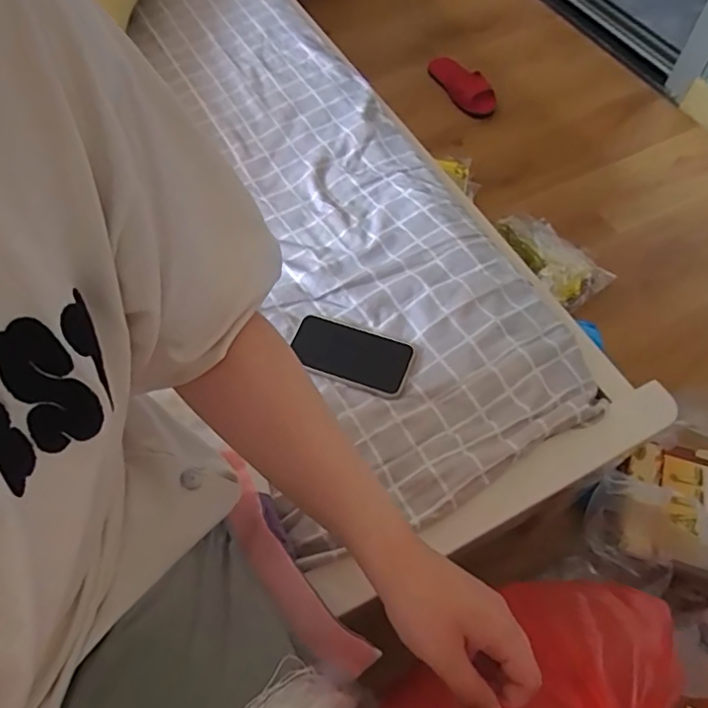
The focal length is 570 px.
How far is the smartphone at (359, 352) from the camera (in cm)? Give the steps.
Edges: (293, 338), (407, 377)
True span parallel to the image plane ≈ 14.5 cm
Apparent span = √((407 - 293)² + (377 - 338)²) = 120 px
Distance = focal length × true span / apparent span = 570 × 14.5 / 120 = 68.9 cm
